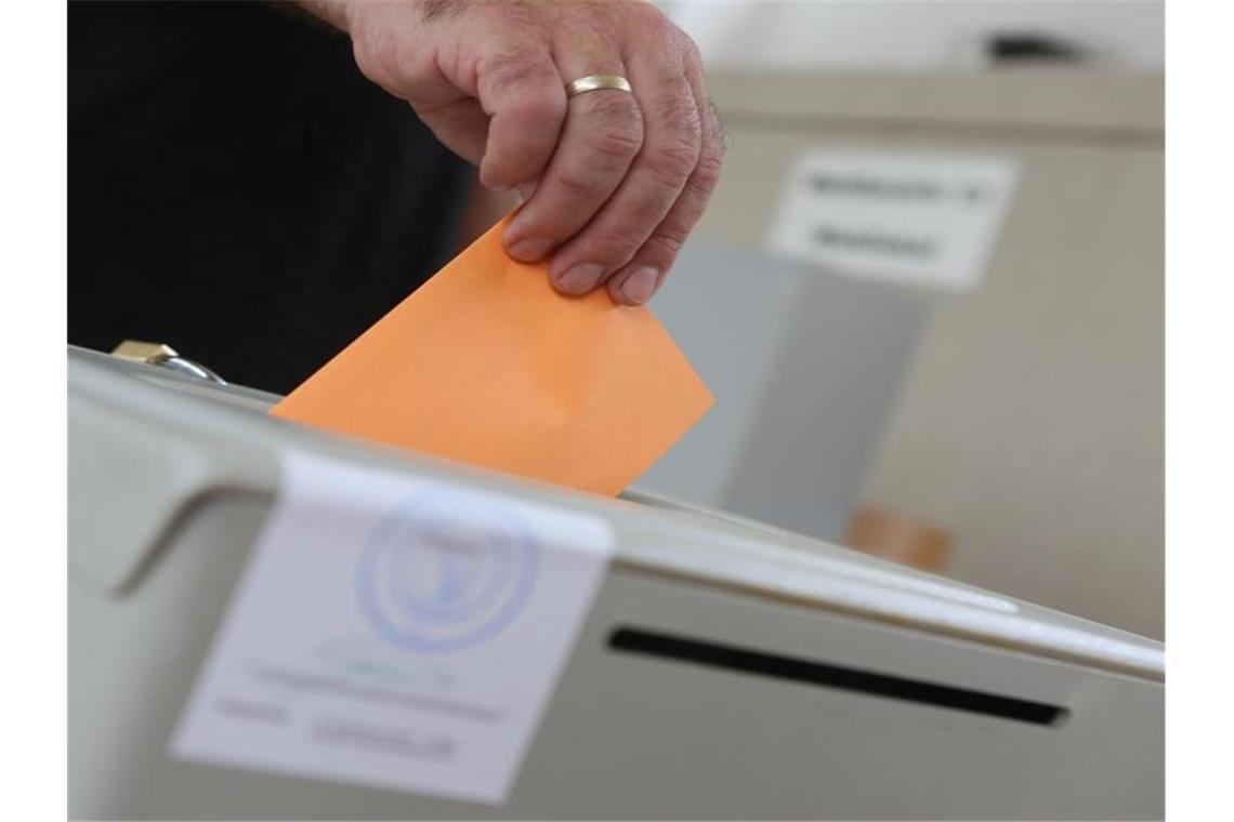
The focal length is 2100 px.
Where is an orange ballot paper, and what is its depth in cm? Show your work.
Location: (512, 376)
Edges: (275, 406), (708, 395)
Span in pixels = sqrt((708 - 275)^2 + (406 - 395)^2) = 433 px
Actual span ≈ 15.1 cm
Distance from the camera = focal length * actual span / span in pixels = 2100 * 15.1 / 433 = 73.2 cm
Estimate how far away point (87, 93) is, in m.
1.14
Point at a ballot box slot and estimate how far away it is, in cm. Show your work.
Location: (830, 674)
Edges: (608, 637), (1064, 715)
Span in pixels = sqrt((1064 - 608)^2 + (715 - 637)^2) = 463 px
Actual span ≈ 13.0 cm
Distance from the camera = focal length * actual span / span in pixels = 2100 * 13.0 / 463 = 59.0 cm
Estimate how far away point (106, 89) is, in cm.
114.8
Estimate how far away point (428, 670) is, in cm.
53.6
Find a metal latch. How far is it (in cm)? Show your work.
Location: (165, 359)
Edges: (117, 345), (226, 381)
Span in pixels = sqrt((226 - 117)^2 + (381 - 345)^2) = 115 px
Actual span ≈ 4.3 cm
Distance from the camera = focal length * actual span / span in pixels = 2100 * 4.3 / 115 = 78.5 cm
